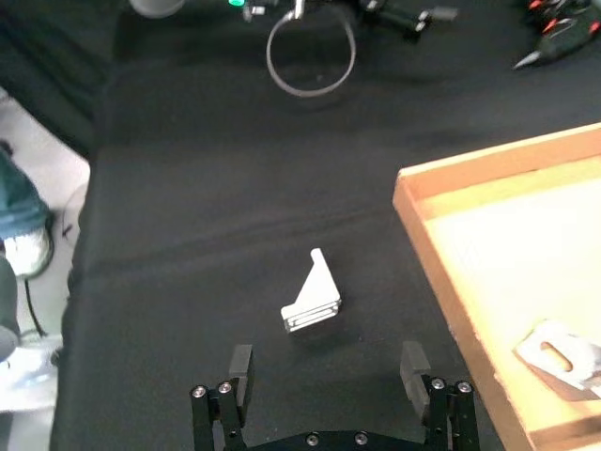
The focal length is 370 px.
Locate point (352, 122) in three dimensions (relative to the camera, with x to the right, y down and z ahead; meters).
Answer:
(0.053, -0.103, 0.369)

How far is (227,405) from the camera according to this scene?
12.8 cm

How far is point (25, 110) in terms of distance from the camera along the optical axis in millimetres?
1345

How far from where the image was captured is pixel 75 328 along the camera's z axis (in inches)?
10.98

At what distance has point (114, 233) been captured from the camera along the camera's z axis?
1.045 ft

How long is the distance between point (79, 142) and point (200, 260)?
1433 millimetres

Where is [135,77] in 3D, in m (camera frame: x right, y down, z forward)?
(-0.189, -0.172, 0.424)

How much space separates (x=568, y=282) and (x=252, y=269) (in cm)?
23.7

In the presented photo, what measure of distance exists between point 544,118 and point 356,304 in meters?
0.271

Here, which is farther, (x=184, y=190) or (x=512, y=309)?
(x=184, y=190)

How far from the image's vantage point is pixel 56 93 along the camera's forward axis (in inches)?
50.67

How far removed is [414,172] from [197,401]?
0.223 m

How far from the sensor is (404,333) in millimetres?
259

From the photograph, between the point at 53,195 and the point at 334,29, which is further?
the point at 53,195

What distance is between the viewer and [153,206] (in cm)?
33.0

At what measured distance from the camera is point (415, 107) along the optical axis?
1.232ft

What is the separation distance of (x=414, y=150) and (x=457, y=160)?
6.4 cm

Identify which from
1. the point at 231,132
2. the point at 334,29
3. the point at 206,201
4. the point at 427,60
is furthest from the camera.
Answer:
the point at 334,29

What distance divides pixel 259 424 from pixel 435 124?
11.98 inches

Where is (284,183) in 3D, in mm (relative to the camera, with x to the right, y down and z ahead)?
(-14, -38, 334)

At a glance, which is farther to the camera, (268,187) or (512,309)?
(268,187)

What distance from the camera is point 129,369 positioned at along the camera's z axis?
0.850ft

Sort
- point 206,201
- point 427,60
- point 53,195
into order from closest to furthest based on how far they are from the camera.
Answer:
point 206,201
point 427,60
point 53,195
